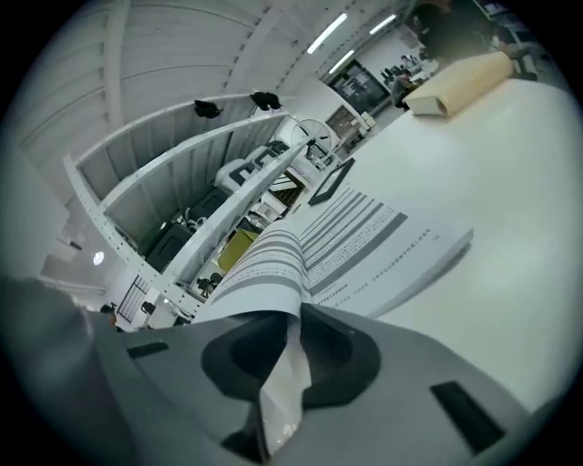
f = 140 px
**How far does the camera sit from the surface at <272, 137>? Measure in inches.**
Its depth is about 62.6 in.

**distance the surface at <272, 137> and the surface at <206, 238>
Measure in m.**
Looks like 1.740 m.

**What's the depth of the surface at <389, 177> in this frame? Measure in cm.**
The surface at <389, 177> sits about 17.4 cm away.

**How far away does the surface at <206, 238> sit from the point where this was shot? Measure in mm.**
It's about 475 mm away.

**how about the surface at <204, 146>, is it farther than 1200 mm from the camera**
No.

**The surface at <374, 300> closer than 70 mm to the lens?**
No.

